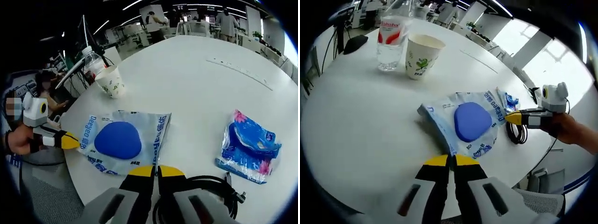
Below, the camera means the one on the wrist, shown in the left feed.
Operator: What distance separates the spot at pixel (134, 33) from the camera? (in millimetres)
Robot: Its depth is about 3202 mm.
Operator: Tell me how far into the scene the spot at pixel (81, 173) sits, measured from the camera. (in millimetres)
Robot: About 159 mm.
Operator: Work out how far the spot at pixel (90, 146) is from the camera's viewpoint. (in millimetres)
Robot: Roughly 184 mm.
Operator: Is the spot at pixel (144, 141) further away from the camera than the spot at pixel (209, 161)? Write 1 for yes and 0 for no.
Robot: 1
Operator: How far does the spot at pixel (138, 88) lie from the point of view of this shot? (in millimetres)
Robot: Looks like 281 mm.
